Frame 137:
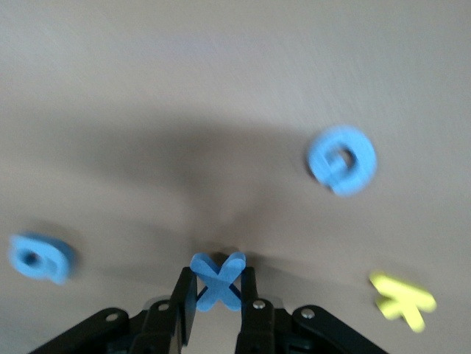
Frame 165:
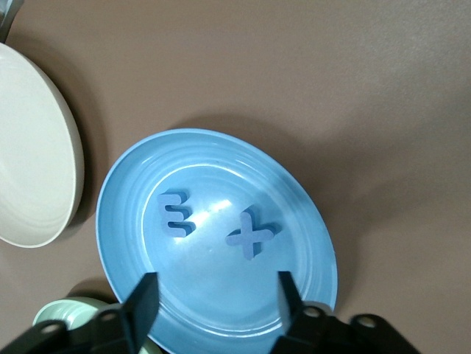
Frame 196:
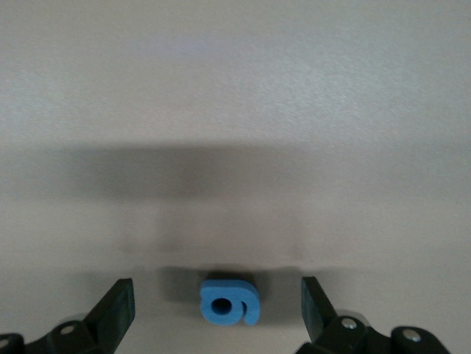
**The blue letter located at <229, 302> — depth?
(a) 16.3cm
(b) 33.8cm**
(a)

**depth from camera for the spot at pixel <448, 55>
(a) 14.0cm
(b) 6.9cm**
(a)

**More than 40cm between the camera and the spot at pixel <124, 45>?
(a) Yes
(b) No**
(b)

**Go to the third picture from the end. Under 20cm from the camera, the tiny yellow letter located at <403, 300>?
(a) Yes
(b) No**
(a)

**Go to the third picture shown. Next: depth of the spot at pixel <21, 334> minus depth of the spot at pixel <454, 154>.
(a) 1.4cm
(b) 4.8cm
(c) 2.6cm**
(c)

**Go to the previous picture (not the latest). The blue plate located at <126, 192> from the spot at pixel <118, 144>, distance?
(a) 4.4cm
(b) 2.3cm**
(a)

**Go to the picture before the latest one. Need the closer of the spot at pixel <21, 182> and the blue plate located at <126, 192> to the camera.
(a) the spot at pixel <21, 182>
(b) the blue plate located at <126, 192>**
(b)

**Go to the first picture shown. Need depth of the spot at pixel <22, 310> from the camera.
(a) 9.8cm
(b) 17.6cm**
(b)

